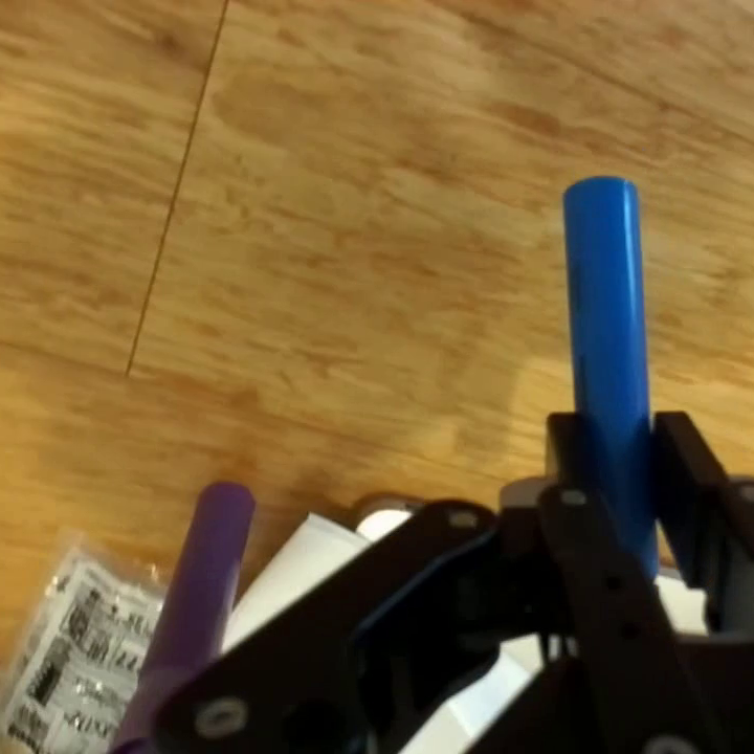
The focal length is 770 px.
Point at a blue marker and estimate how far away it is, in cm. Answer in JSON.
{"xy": [604, 284], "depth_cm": 16.9}
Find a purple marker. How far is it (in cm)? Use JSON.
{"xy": [196, 597], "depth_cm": 20.3}
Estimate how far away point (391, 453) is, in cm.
26.2
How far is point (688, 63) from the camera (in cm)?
24.0
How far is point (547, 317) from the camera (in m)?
0.257
